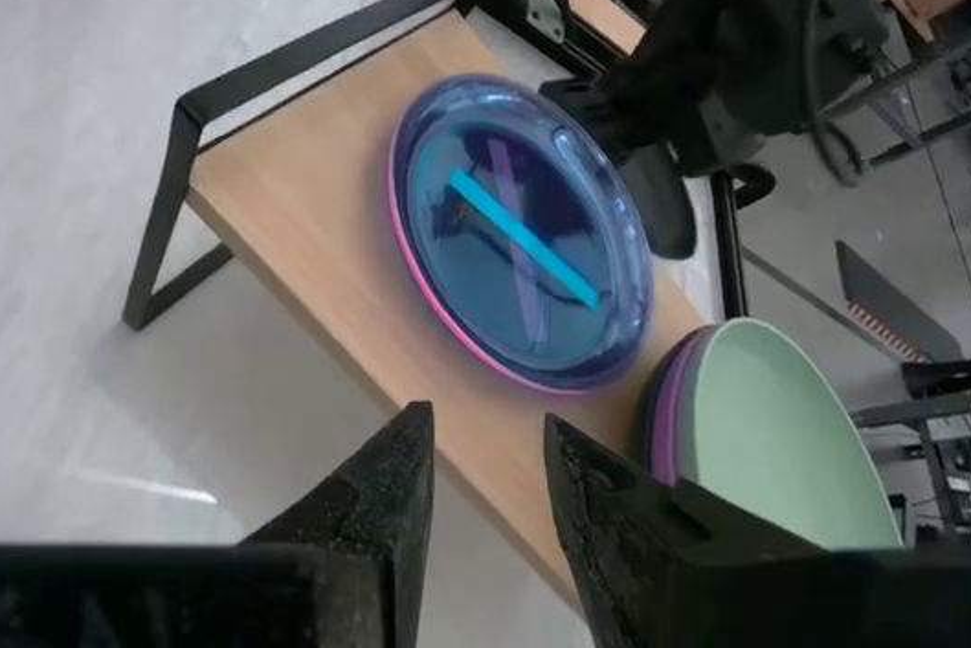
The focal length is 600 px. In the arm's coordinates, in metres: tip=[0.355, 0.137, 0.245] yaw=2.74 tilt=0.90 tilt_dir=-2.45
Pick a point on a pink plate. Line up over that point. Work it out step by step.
Pink plate: pixel (439, 303)
Spot straight below the gripper: (207, 520)
Offset right in the picture ≈ 0.042 m
Offset up in the picture ≈ 0.067 m
Picture right, in the arm's axes = (cos(yaw), sin(yaw)) = (cos(2.74), sin(2.74)) = (-0.920, 0.391)
Picture up, in the arm's axes = (-sin(yaw), cos(yaw)) = (-0.391, -0.920)
Move = offset right * picture right + offset up * picture up = 0.042 * (-0.920, 0.391) + 0.067 * (-0.391, -0.920) = (-0.065, -0.045) m
Target = tip + move = (0.355, 0.137) + (-0.065, -0.045) = (0.290, 0.092) m
Distance to move = sqrt((-0.065)^2 + (-0.045)^2) = 0.079 m
Already lined up (within 0.02 m)? 0.079 >= 0.02, so no
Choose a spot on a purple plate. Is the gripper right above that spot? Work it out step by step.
Purple plate: pixel (663, 413)
Spot straight below the gripper: (207, 520)
Offset right in the picture ≈ 0.142 m
Offset up in the picture ≈ 0.036 m
Picture right, in the arm's axes = (cos(yaw), sin(yaw)) = (cos(2.74), sin(2.74)) = (-0.920, 0.391)
Picture up, in the arm's axes = (-sin(yaw), cos(yaw)) = (-0.391, -0.920)
Move = offset right * picture right + offset up * picture up = 0.142 * (-0.920, 0.391) + 0.036 * (-0.391, -0.920) = (-0.145, 0.022) m
Target = tip + move = (0.355, 0.137) + (-0.145, 0.022) = (0.210, 0.159) m
Distance to move = sqrt((-0.145)^2 + 0.022^2) = 0.147 m
Lined up (within 0.02 m)? 0.147 >= 0.02, so no
